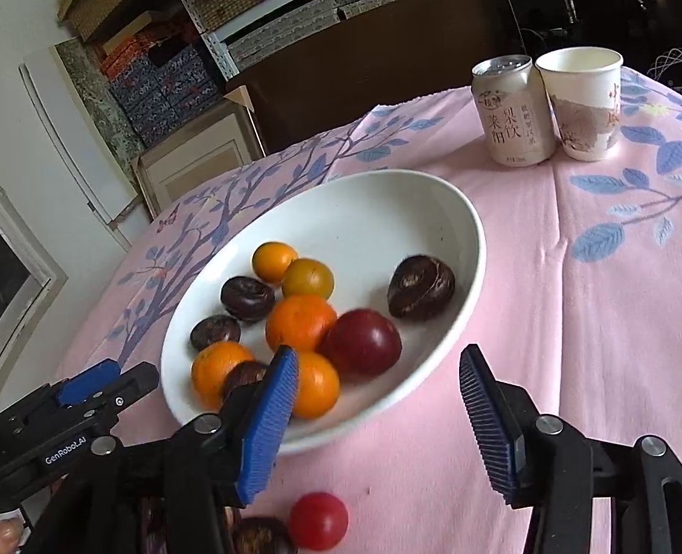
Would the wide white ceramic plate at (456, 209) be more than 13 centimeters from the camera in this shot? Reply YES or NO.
YES
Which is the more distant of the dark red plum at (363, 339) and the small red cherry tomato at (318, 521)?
dark red plum
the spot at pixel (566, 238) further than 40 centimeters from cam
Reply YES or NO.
NO
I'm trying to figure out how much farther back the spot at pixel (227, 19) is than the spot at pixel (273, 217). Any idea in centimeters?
58.8
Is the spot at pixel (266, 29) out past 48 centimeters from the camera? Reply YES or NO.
YES
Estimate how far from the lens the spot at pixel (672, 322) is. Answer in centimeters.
13.1
